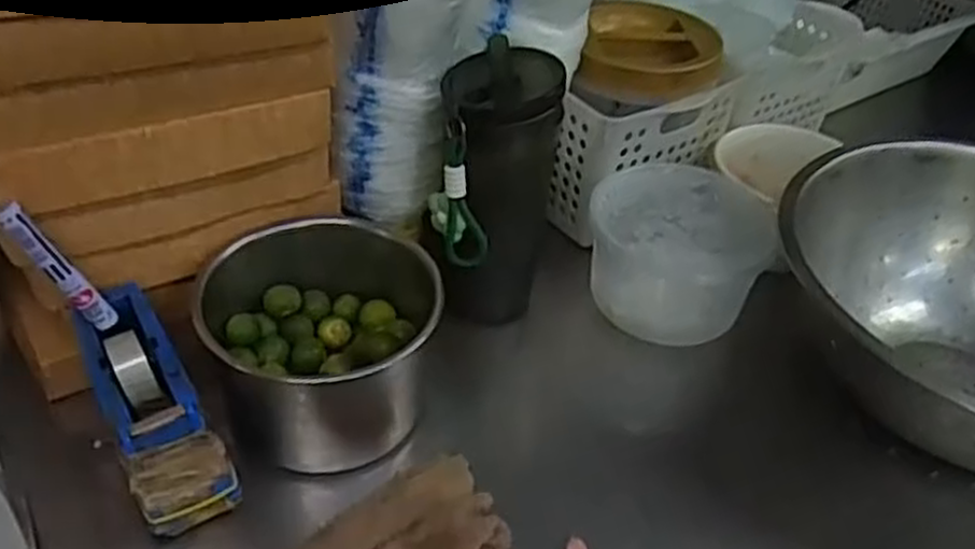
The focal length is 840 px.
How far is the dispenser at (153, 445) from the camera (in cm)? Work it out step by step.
Endpoints: (102, 290), (209, 519)
Physical size ≈ 15.9 cm
Size in pixels = √((209 - 102)² + (519 - 290)²) = 253 px
Depth = focal length · physical size / size in pixels = 840 · 15.9 / 253 = 52.8 cm
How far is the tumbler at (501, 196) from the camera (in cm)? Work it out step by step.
Endpoints: (506, 37), (469, 319)
Physical size ≈ 21.1 cm
Size in pixels = √((506 - 469)² + (319 - 37)²) = 284 px
Depth = focal length · physical size / size in pixels = 840 · 21.1 / 284 = 62.4 cm
